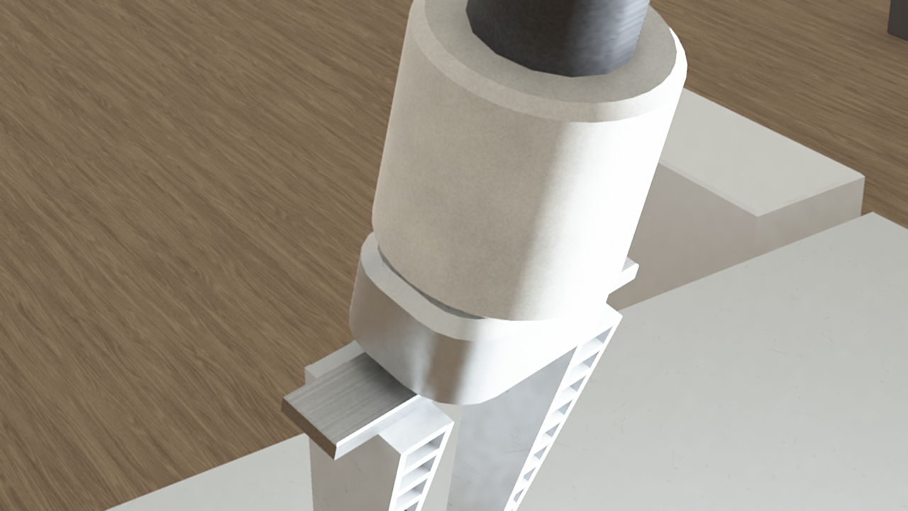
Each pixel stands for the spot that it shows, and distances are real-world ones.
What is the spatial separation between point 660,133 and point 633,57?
0.059ft

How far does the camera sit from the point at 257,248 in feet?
9.261

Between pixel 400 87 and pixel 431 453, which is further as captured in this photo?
pixel 431 453

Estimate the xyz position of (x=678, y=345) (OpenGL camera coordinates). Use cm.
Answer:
(17.9, -7.2, -125.1)

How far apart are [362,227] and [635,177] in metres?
2.530

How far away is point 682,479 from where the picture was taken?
1.101m

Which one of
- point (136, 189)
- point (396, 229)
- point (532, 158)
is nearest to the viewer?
point (532, 158)

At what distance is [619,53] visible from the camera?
34.8cm

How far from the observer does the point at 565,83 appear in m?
0.343

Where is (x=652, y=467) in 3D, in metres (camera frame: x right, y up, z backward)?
(0.141, -0.151, -1.114)

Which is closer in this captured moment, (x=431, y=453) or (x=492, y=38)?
(x=492, y=38)

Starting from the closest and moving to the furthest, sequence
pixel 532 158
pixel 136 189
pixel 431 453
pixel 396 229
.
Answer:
pixel 532 158 → pixel 396 229 → pixel 431 453 → pixel 136 189

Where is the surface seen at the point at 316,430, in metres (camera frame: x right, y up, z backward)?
(-0.034, -0.043, -0.384)

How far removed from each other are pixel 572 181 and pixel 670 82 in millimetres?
32

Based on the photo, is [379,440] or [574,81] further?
[379,440]

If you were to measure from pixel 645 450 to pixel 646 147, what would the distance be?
2.620ft

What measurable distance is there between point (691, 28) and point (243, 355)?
64.87 inches

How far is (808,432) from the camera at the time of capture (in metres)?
1.145

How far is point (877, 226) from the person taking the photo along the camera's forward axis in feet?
4.645

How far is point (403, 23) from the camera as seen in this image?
3.781 metres

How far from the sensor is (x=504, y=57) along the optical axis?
0.346 meters

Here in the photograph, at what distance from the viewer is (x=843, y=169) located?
178.2 cm

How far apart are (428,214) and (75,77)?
3309mm
